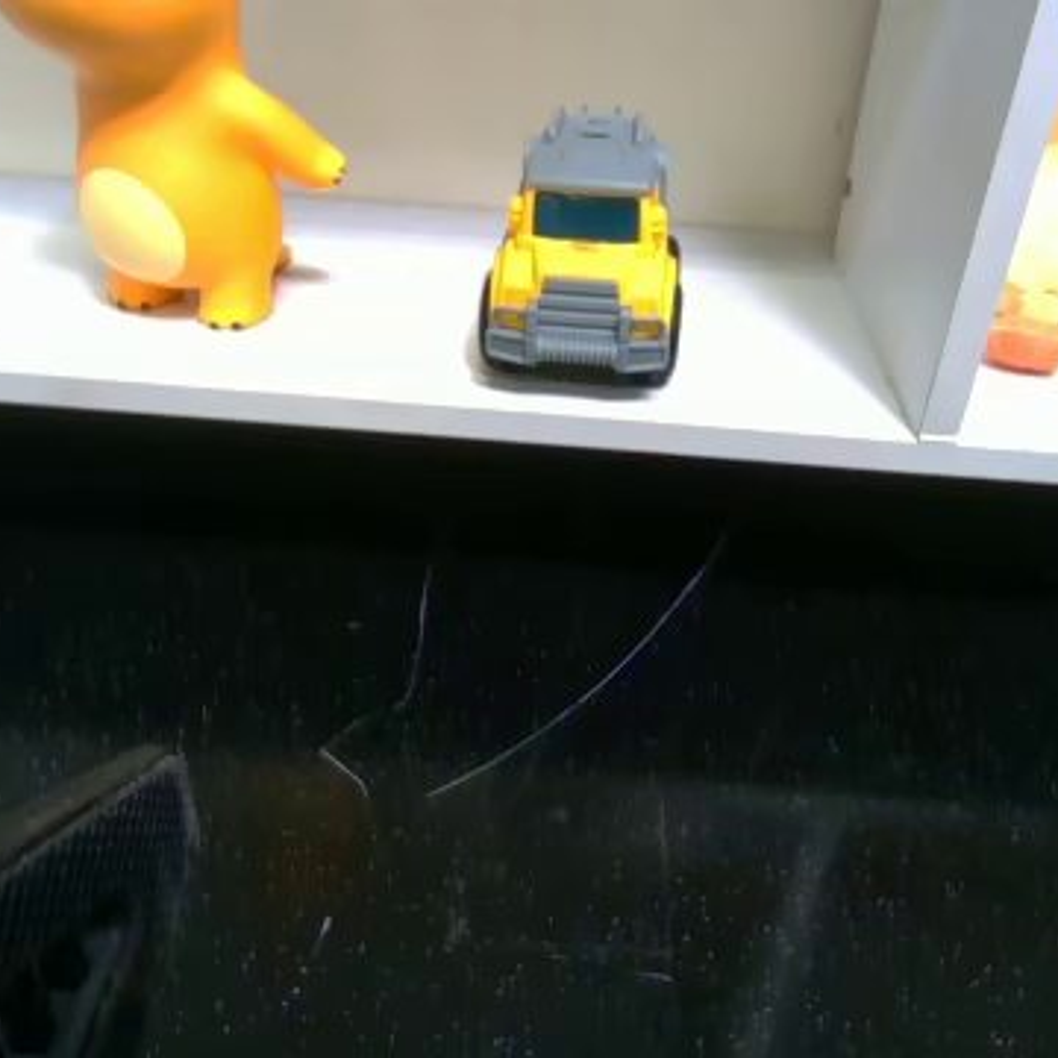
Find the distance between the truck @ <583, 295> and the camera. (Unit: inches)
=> It's 11.0 inches away.
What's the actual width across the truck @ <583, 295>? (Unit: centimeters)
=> 5.4 centimeters wide.
